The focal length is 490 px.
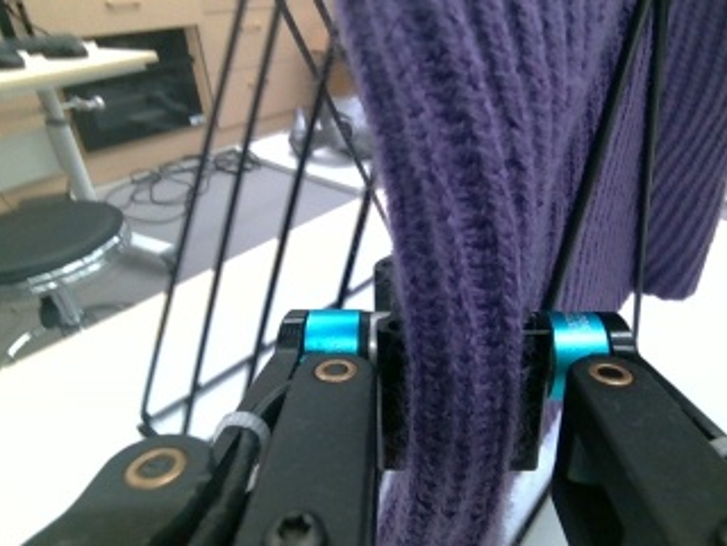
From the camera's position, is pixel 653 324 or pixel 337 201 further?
pixel 337 201

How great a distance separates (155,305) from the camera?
1.104 feet

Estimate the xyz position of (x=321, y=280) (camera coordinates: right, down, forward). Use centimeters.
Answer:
(-2.8, 0.5, 33.7)

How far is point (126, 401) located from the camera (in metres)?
0.248

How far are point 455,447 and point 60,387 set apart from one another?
0.826 feet

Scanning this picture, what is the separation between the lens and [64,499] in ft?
0.664

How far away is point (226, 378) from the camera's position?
252mm

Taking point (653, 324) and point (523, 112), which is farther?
point (653, 324)

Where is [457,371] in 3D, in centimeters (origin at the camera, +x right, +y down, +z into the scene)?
(1.5, 1.6, 7.8)

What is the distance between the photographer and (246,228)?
188.2cm

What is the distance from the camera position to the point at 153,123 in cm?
243.7

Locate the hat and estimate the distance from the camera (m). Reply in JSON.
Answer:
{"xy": [482, 228], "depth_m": 0.072}

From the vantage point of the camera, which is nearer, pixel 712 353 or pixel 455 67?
pixel 455 67

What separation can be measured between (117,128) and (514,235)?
102.85 inches

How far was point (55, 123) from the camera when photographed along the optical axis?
1.555 m

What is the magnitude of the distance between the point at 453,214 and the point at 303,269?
0.285 meters

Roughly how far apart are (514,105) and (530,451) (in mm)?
60

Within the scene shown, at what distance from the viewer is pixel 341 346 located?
8.6 centimetres
